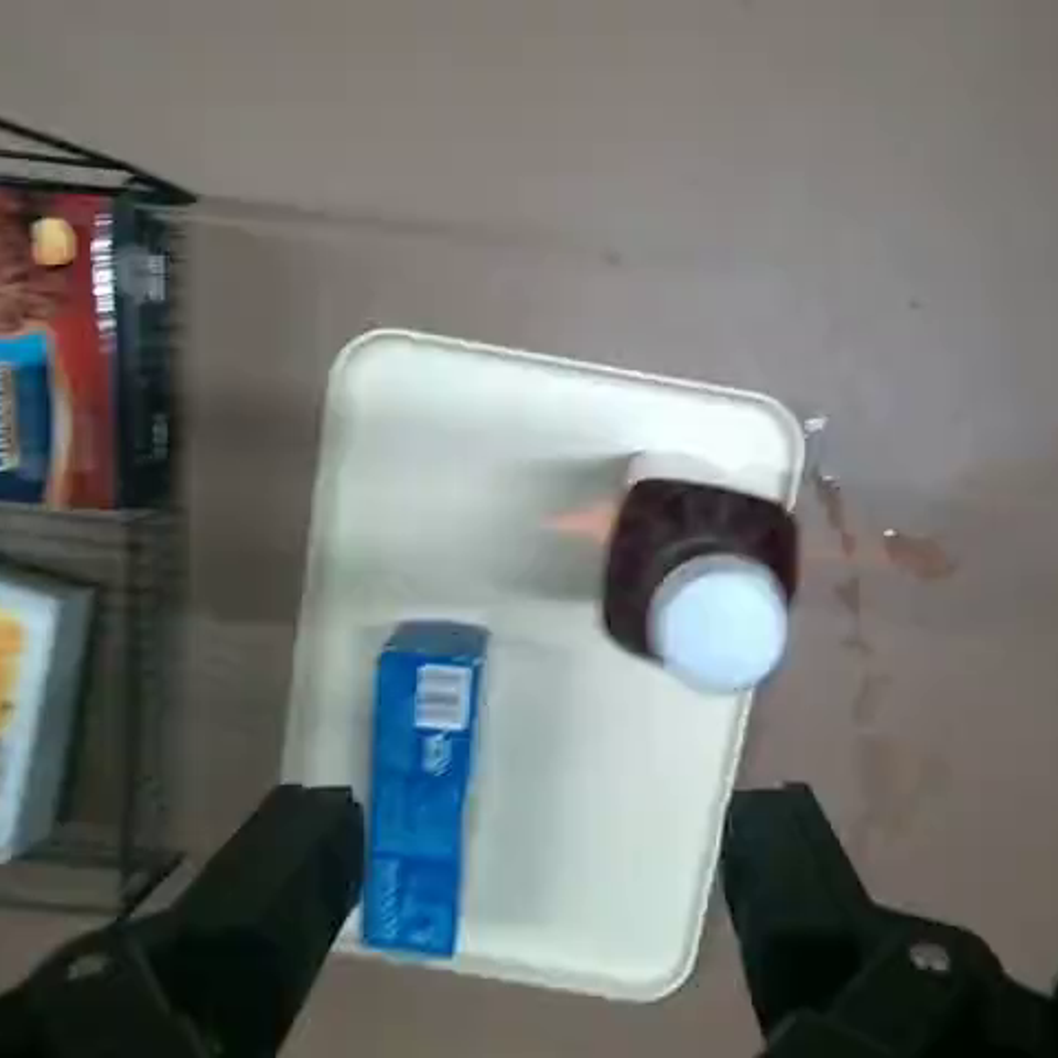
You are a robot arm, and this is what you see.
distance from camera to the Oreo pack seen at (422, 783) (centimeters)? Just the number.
45.4
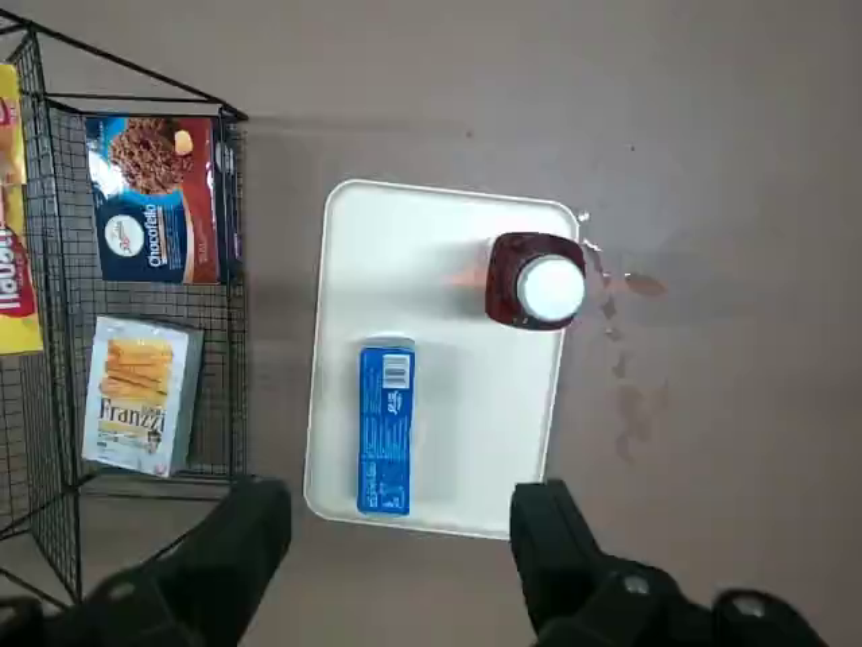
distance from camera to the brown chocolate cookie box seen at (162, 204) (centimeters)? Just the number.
49.3
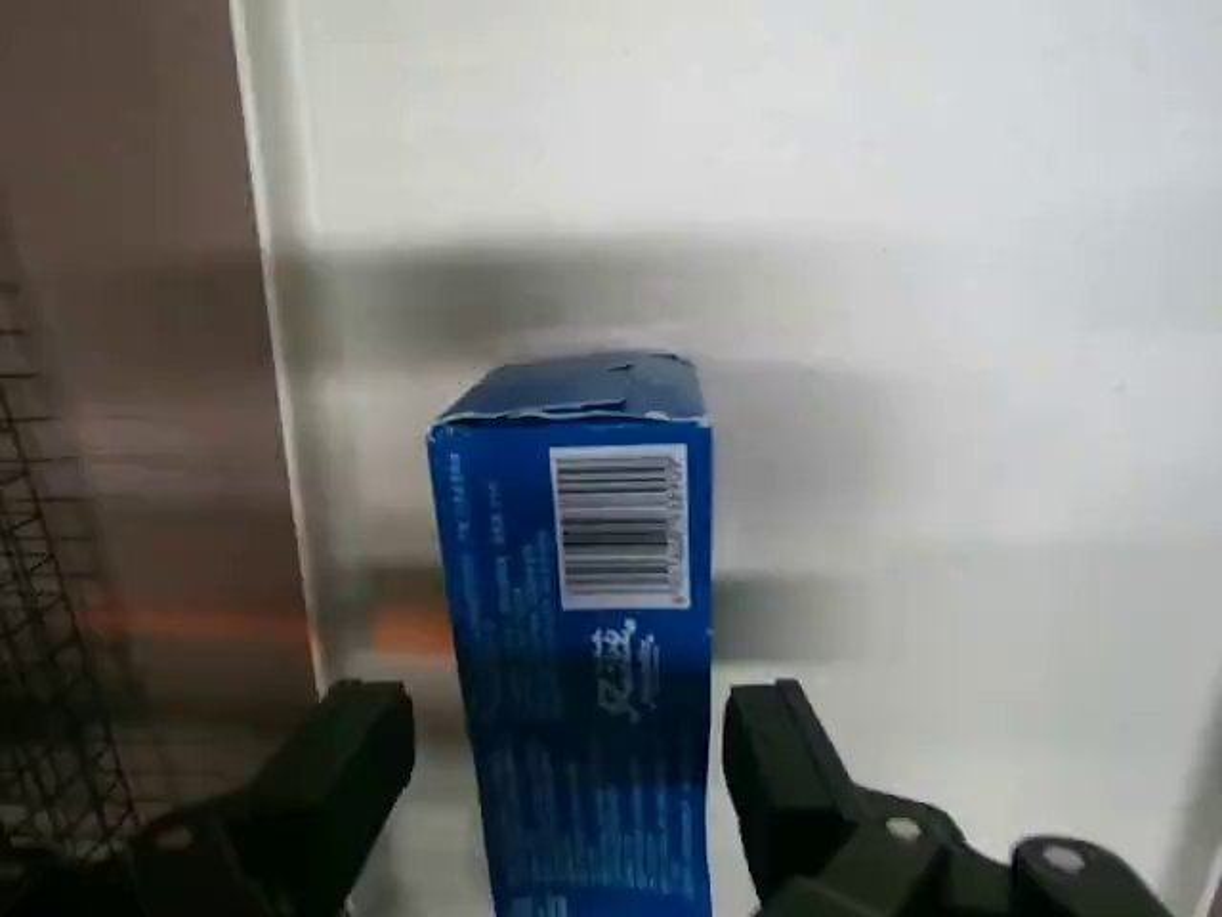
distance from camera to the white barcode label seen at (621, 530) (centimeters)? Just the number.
14.1
